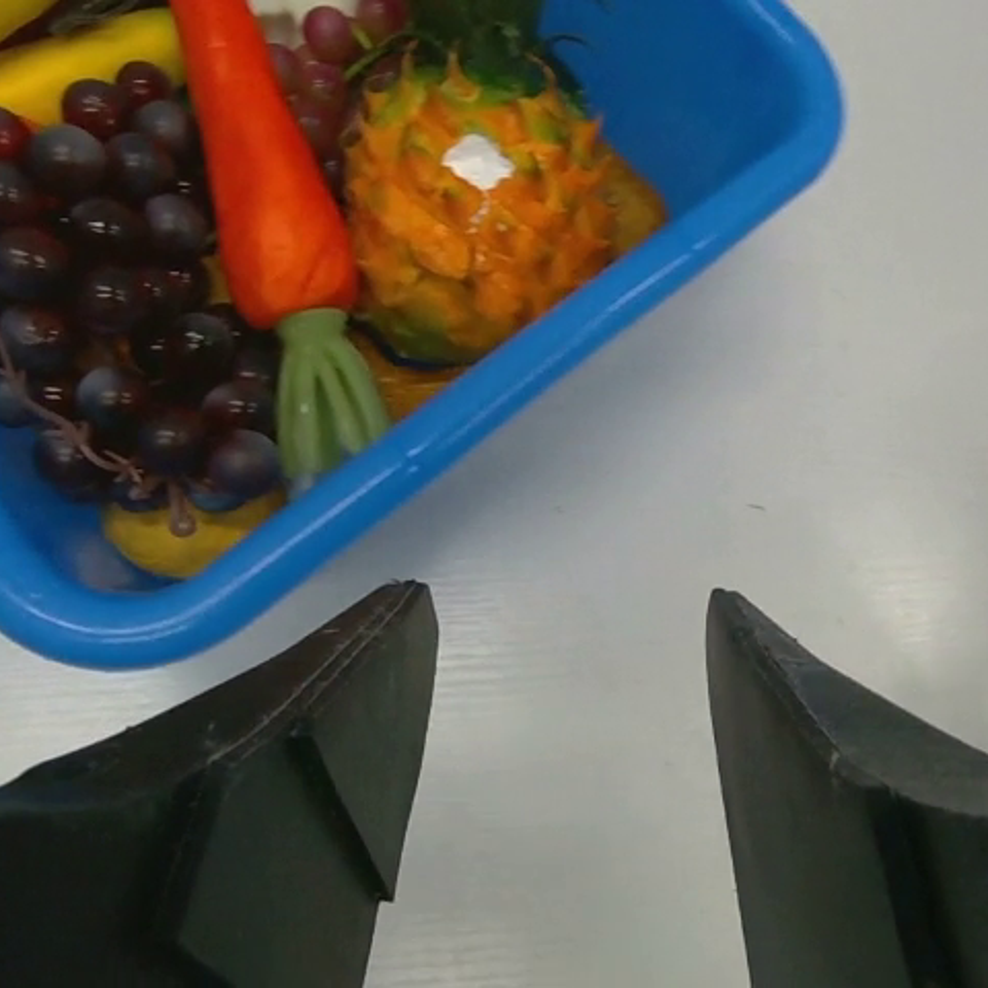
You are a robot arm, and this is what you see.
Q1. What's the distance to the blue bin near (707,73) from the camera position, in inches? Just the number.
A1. 13.1

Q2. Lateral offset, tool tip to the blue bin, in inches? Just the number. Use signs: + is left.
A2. -1.7

